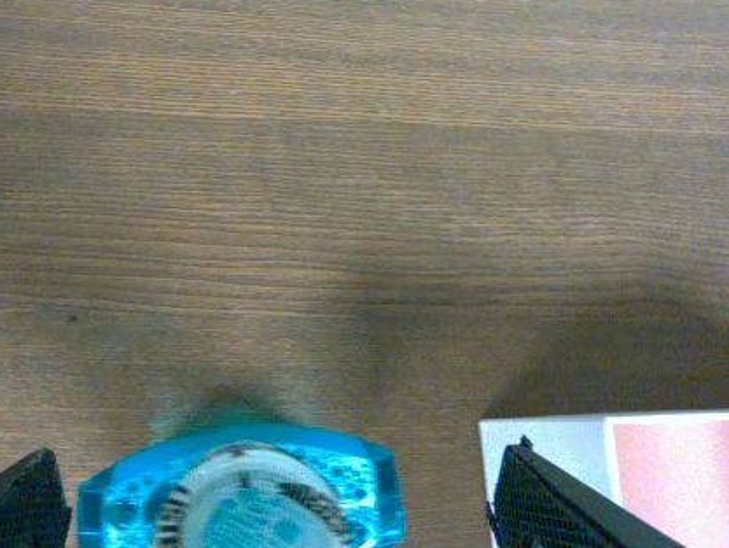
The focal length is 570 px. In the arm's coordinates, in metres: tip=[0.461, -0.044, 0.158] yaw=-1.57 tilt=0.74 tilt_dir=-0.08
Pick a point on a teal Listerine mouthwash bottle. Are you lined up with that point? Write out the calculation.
Teal Listerine mouthwash bottle: at (254, 506)
Where the gripper would land if lowered straight down: (279, 478)
Offset right in the image ≈ -0.004 m
Offset up in the image ≈ -0.003 m
Image right, in the arm's axes = (cos(yaw), sin(yaw)) = (cos(-1.57), sin(-1.57)) = (0.001, -1.000)
Image up, in the arm's axes = (-sin(yaw), cos(yaw)) = (1.000, 0.001)
Move = offset right * image right + offset up * image up = -0.004 * (0.001, -1.000) + (-0.003) * (1.000, 0.001) = (-0.003, 0.004) m
Target = tip + move = (0.461, -0.044) + (-0.003, 0.004) = (0.458, -0.040) m
Distance to move = sqrt((-0.003)^2 + 0.004^2) = 0.005 m
Lined up (within 0.02 m)? 0.005 < 0.02, so yes
